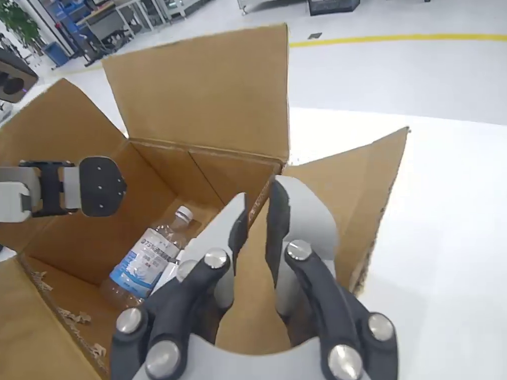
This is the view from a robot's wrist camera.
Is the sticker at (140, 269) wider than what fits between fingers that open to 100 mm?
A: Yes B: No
B: No
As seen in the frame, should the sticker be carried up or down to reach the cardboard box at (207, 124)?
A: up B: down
A: up
